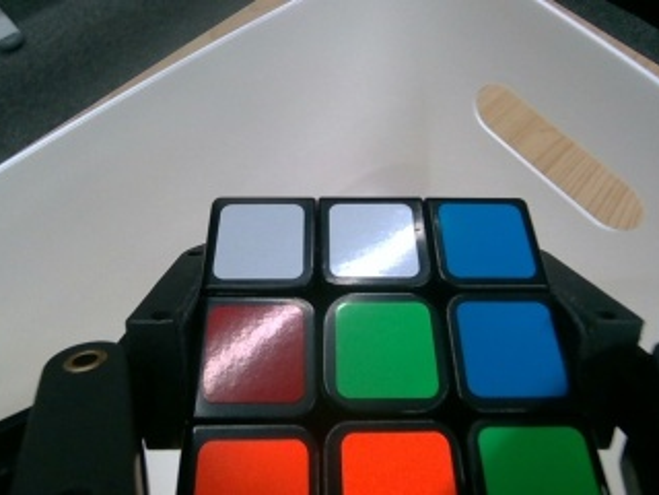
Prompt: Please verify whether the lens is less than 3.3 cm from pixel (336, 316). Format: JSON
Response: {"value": false}

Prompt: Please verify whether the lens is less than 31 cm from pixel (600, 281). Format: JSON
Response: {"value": true}

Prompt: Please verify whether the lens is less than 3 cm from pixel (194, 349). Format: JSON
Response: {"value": false}

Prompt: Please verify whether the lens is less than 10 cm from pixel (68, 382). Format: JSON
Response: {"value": true}

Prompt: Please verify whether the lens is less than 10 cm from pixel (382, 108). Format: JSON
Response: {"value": false}

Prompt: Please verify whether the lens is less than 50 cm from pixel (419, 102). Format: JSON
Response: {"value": true}

